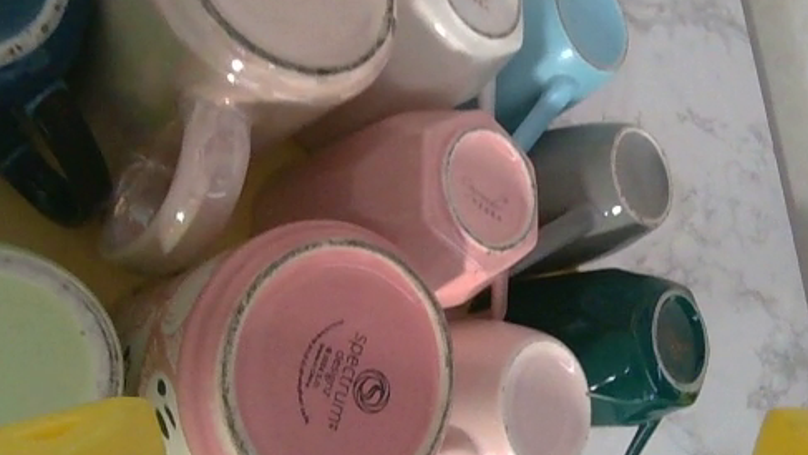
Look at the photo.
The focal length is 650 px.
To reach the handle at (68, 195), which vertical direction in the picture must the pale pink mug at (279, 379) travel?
Up.
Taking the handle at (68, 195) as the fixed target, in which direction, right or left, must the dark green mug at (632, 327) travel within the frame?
Left.
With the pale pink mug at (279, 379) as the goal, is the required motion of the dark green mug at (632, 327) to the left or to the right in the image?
Left.
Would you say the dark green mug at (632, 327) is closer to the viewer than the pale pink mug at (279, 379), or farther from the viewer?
Farther.
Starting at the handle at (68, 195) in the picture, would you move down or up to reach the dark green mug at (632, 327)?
Down.
